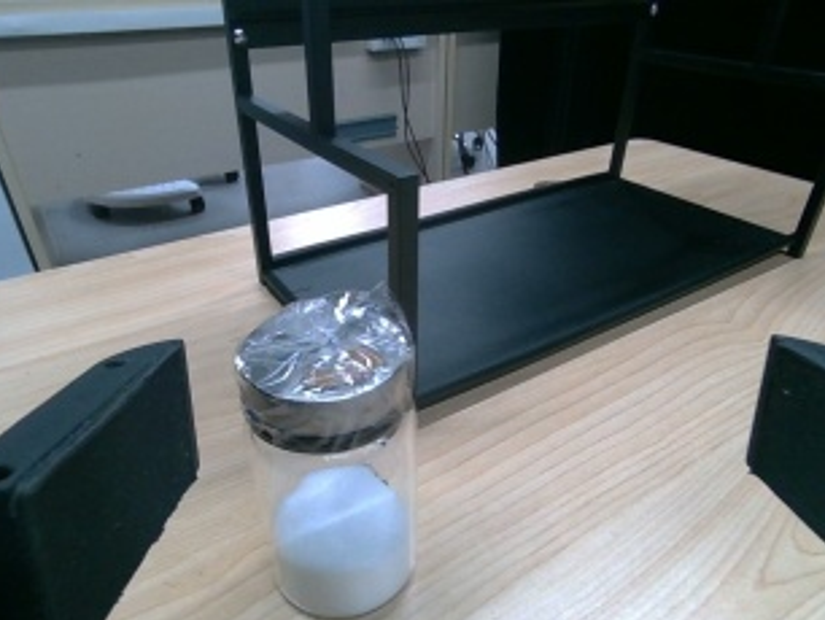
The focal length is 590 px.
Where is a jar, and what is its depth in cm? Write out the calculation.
Location: (346, 521)
Edge pixels: (254, 468), (414, 444)
Span in pixels = sqrt((414 - 254)^2 + (468 - 444)^2) = 162 px
Real span ≈ 5.8 cm
Depth = focal length * real span / span in pixels = 590 * 5.8 / 162 = 21.1 cm
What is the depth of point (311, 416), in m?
0.185
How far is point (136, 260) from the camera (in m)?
0.522
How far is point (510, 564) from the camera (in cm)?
25.8
